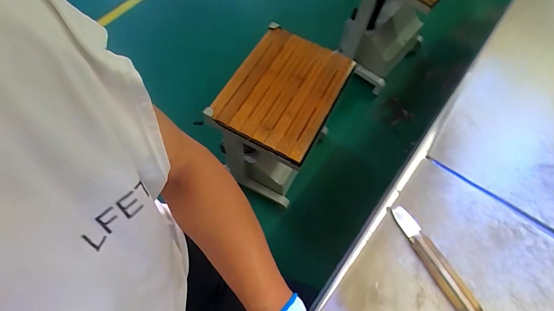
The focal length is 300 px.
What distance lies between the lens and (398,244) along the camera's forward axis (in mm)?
424

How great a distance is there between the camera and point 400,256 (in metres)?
0.42

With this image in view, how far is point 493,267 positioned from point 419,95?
106.5 cm

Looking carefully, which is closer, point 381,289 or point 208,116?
point 381,289

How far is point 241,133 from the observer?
77.8 cm

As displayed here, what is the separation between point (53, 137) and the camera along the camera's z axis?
21.2cm

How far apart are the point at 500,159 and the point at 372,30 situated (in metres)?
1.00

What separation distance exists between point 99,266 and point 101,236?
0.086ft

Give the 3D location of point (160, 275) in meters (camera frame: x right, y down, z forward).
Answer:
(-0.143, 0.147, 0.373)

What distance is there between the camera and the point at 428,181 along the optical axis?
18.12 inches

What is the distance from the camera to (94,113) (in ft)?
0.75

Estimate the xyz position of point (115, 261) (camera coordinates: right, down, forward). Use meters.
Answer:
(-0.153, 0.100, 0.289)

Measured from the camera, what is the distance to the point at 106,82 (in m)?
0.24

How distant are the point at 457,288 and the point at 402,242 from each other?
0.08 metres

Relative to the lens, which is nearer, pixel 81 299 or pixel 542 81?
pixel 81 299

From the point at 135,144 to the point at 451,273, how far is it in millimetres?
410

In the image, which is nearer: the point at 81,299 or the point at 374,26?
the point at 81,299

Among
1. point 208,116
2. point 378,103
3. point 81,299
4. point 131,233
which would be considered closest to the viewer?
point 81,299

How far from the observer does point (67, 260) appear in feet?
0.78

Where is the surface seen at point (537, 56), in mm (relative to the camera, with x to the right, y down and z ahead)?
(503, -190, 586)

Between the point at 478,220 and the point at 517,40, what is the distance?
17.55 inches

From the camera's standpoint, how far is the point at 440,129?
1.630 feet

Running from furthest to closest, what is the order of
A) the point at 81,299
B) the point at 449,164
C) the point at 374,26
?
1. the point at 374,26
2. the point at 449,164
3. the point at 81,299
